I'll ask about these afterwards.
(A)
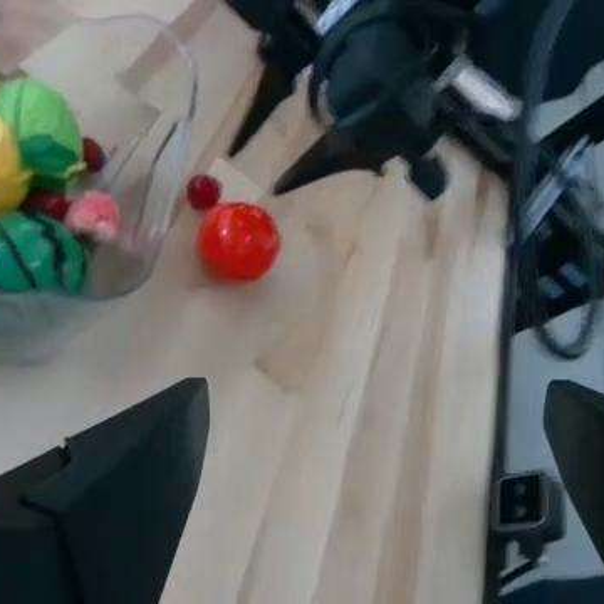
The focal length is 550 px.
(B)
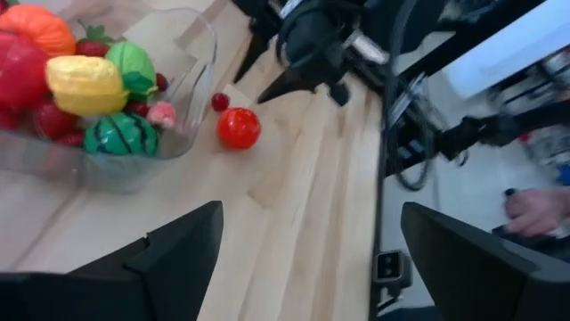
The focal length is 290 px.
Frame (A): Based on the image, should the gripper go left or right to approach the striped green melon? Left.
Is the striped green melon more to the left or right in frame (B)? Left.
